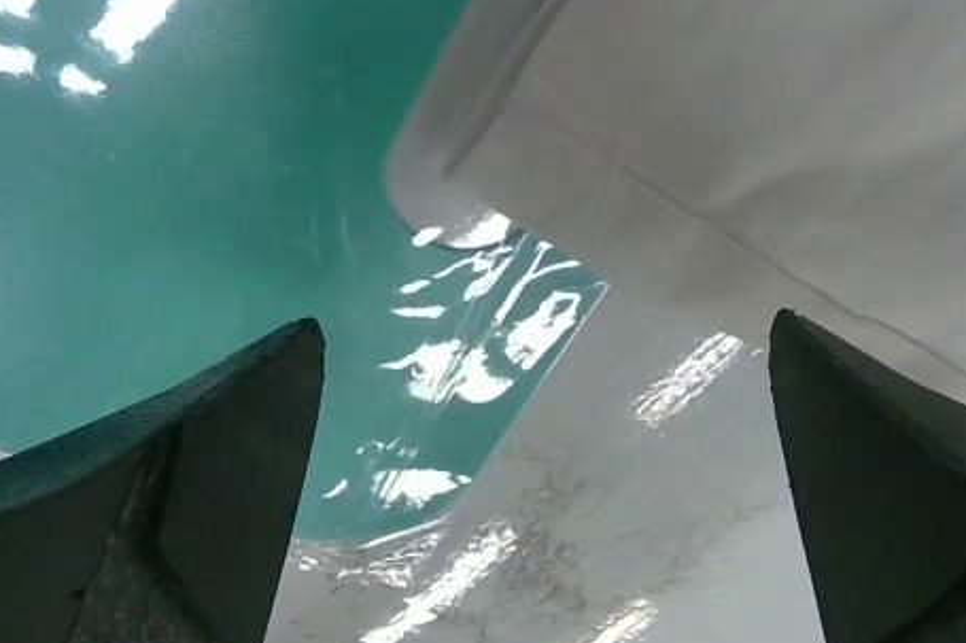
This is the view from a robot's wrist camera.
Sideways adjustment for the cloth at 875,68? Right by 63 mm.
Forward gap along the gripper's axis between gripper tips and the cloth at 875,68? About 43 mm.
